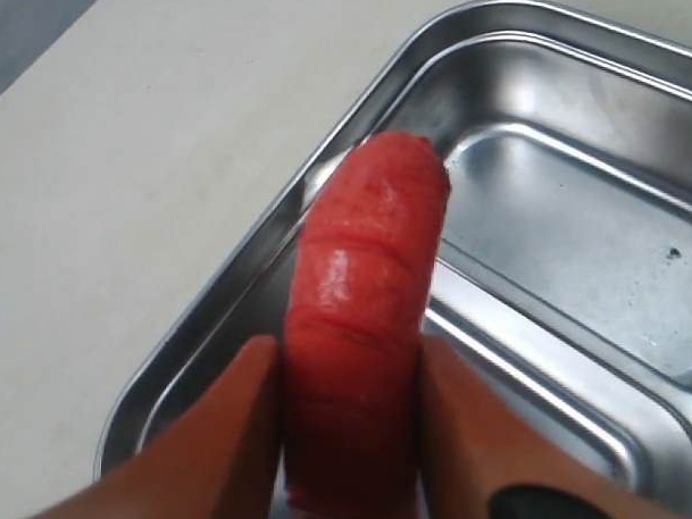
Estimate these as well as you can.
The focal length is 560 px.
Let me check the distance from the spot at (631, 435) to the spot at (445, 504). Give it in centimetres. A rough figure will do. Answer in a sentence.
The straight-line distance between the spot at (631, 435) and the spot at (445, 504) is 15 centimetres.
Work out how far the sausage is from the camera's viewpoint. Give it in centimetres. A rough figure will do. Answer in a sentence. If it isn't there, say "not visible".
The range from the camera to the sausage is 10 centimetres.
So how far is the spot at (448, 357) from the spot at (236, 320) in centimetres? A rough figure will do. Answer in a sentence.
The real-world distance between the spot at (448, 357) and the spot at (236, 320) is approximately 10 centimetres.
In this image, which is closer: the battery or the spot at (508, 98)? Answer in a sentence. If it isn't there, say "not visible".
not visible
